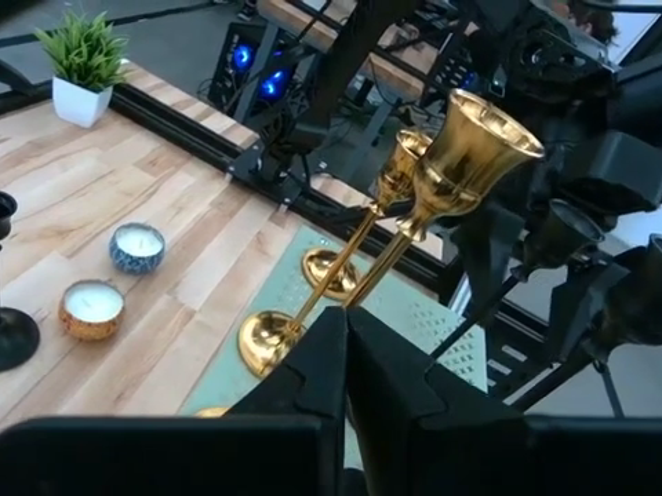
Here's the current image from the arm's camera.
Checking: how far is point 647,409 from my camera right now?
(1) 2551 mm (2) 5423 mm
1
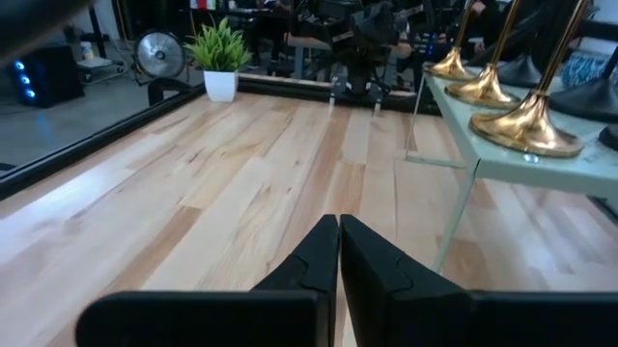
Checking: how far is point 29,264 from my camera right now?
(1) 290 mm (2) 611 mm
1
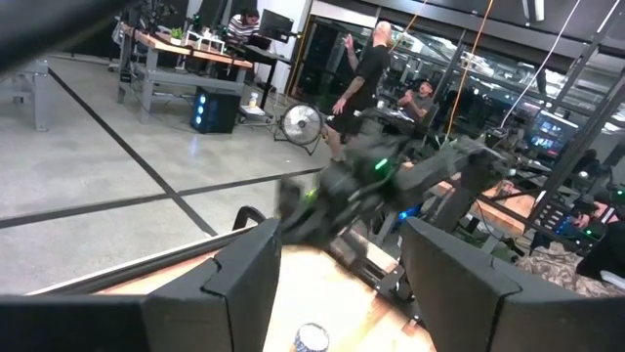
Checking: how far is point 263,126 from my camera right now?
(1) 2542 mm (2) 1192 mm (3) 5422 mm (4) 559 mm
3
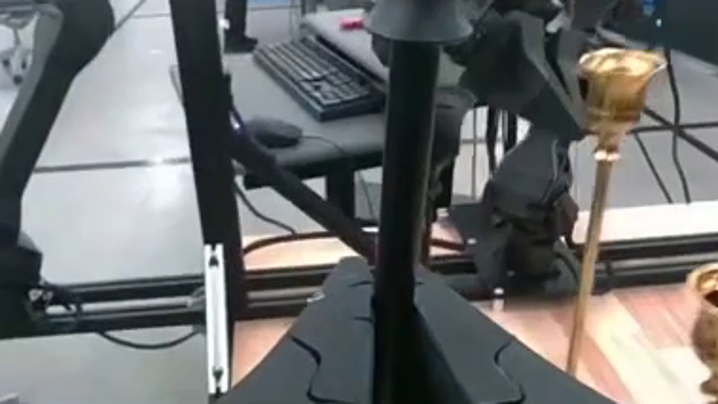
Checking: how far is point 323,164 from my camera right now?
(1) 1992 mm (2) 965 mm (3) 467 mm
2
